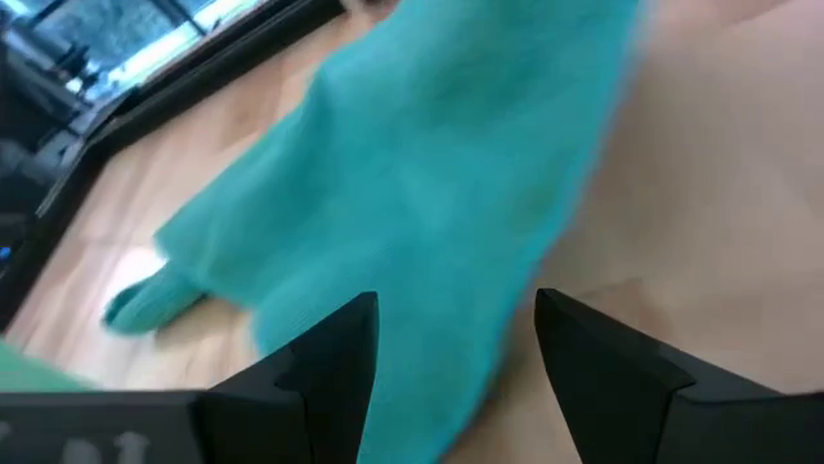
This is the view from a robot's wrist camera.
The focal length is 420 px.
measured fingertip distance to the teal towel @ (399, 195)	64 mm
